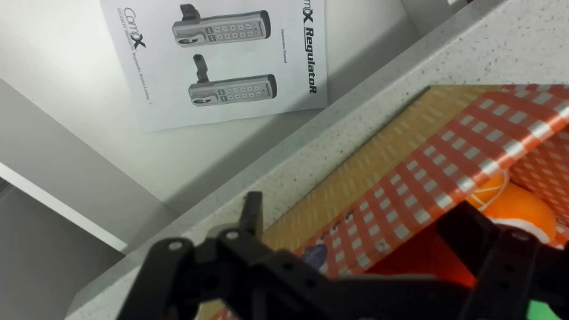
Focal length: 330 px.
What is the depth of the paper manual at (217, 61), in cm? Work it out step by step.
True span ≈ 20.8 cm
Opposite edges: (122, 65), (325, 58)
Span in the image = √((325 − 122)² + (65 − 58)²) = 203 px
Depth = focal length × true span / span in the image = 330 × 20.8 / 203 = 33.8 cm
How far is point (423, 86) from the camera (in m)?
0.205
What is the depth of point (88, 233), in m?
0.437
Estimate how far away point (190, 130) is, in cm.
37.2
